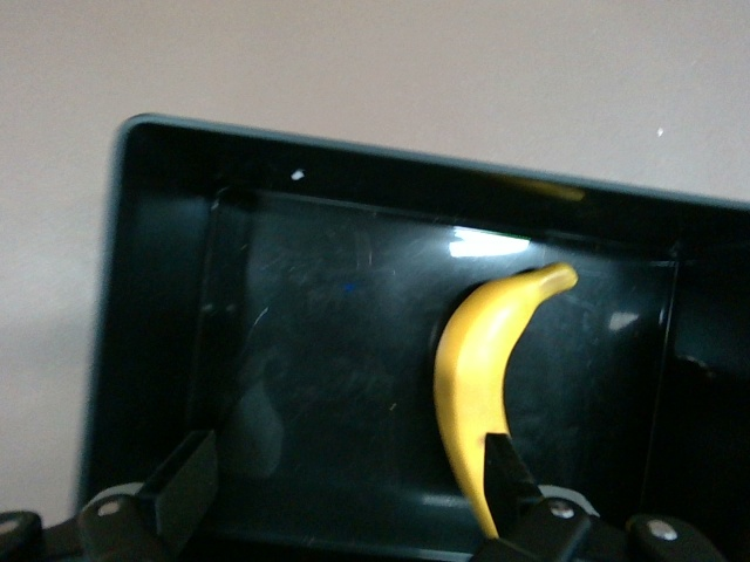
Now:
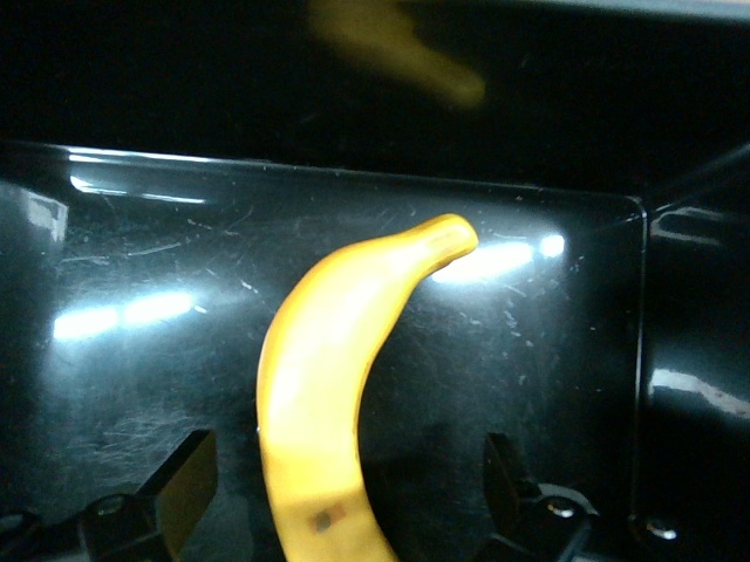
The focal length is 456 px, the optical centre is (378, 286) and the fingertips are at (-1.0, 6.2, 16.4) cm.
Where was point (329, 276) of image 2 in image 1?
[493, 300]
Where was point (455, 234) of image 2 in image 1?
[564, 276]
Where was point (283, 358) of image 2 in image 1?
[466, 343]
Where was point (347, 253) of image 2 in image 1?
[502, 287]
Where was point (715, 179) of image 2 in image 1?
[727, 253]
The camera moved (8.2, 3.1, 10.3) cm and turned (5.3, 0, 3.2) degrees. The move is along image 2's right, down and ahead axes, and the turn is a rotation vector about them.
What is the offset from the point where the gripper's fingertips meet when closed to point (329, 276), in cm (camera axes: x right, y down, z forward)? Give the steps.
Match in image 1: (493, 300)
Lens distortion: small
Without the rotation = (493, 300) rotated by (-5.3, 0, -3.2) degrees = (496, 336)
Parallax in x = 496 − 329 = 167 px
Pixels from centre = 496 − 378 = 118 px
Depth = (focal length × move right − pixels from centre × move ahead) / parallax = (456 × 8.2 − 118 × 10.3) / 167 = (3739.2 − 1215.4) / 167 = 2523.8 / 167 = 15.1 cm
Right of the camera = (x − centre x) × depth / focal length = (329 − 378) × 15.1 / 456 = -1.6 cm
Down from the camera = (y − centre y) × depth / focal length = (276 − 286) × 15.1 / 456 = -0.3 cm
Offset = (right, down, depth) − fingertips = (-1.6, -0.3, 15.1) − (-1.0, 6.2, 16.4) = (-0.6, -6.5, -1.3) cm
If I closed now, would that point be between the fingertips? no
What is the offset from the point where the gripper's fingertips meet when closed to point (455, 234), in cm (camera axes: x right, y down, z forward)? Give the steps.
Match in image 1: (564, 276)
Lens distortion: small
Without the rotation = (564, 276) rotated by (-5.3, 0, -3.2) degrees = (565, 308)
Parallax in x = 565 − 455 = 110 px
Pixels from centre = 565 − 378 = 187 px
Depth = (focal length × move right − pixels from centre × move ahead) / parallax = (456 × 8.2 − 187 × 10.3) / 110 = (3739.2 − 1926.1) / 110 = 1813.1 / 110 = 16.5 cm
Right of the camera = (x − centre x) × depth / focal length = (455 − 378) × 16.5 / 456 = 2.8 cm
Down from the camera = (y − centre y) × depth / focal length = (234 − 286) × 16.5 / 456 = -1.9 cm
Offset = (right, down, depth) − fingertips = (2.8, -1.9, 16.5) − (-1.0, 6.2, 16.4) = (3.8, -8.1, 0.1) cm
If I closed now, would that point be between the fingertips? no
